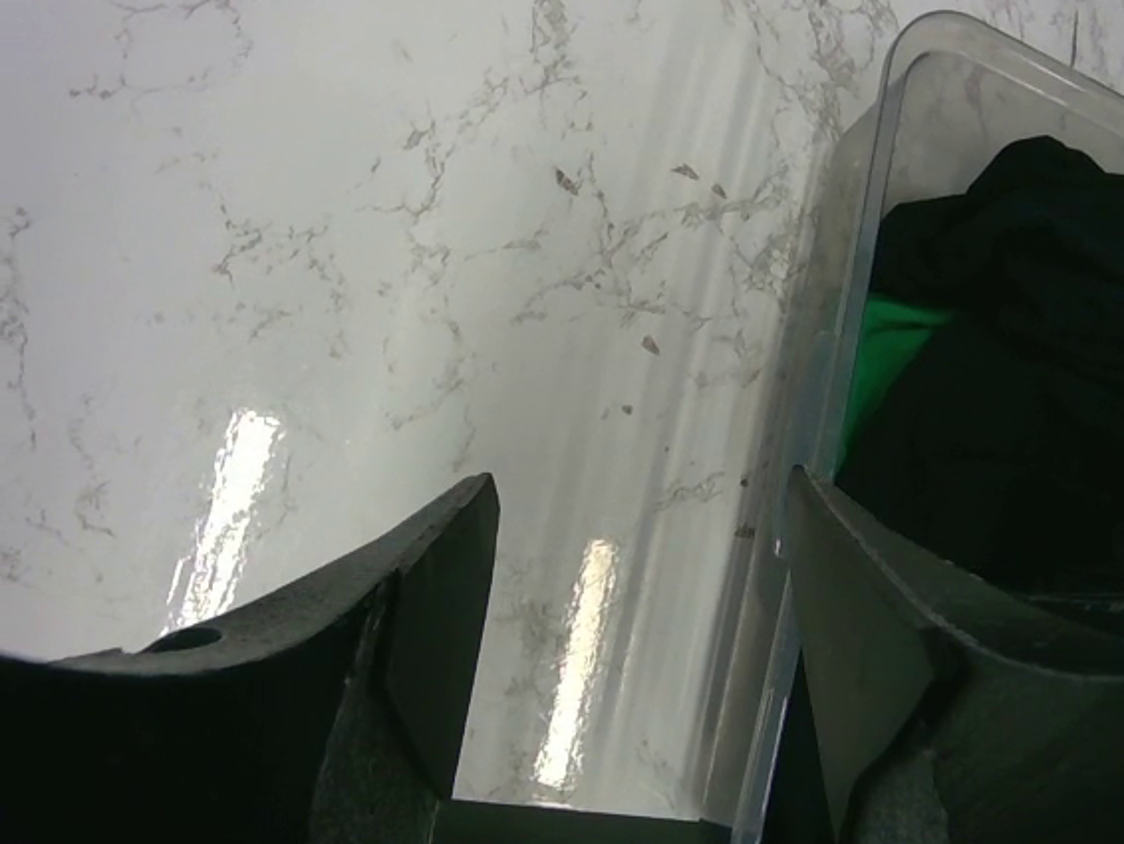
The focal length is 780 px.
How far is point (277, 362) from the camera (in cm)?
32.1
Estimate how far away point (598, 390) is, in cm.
36.9
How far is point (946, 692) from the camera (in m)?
0.07
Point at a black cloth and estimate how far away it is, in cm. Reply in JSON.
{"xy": [1075, 433], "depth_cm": 35.6}
